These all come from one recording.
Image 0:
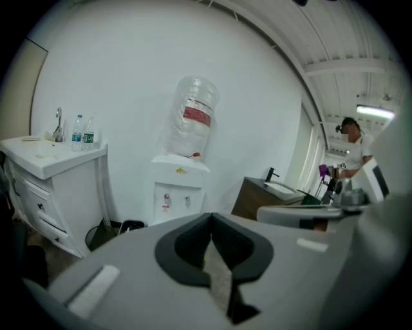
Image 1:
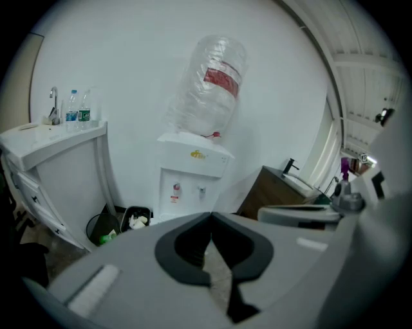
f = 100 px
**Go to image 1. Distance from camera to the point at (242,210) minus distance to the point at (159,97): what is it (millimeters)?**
588 mm

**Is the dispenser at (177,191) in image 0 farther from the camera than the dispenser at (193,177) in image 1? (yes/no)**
yes

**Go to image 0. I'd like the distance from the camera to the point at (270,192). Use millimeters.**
712 mm

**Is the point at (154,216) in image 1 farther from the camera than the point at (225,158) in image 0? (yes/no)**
no

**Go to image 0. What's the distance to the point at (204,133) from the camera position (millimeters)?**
518 mm

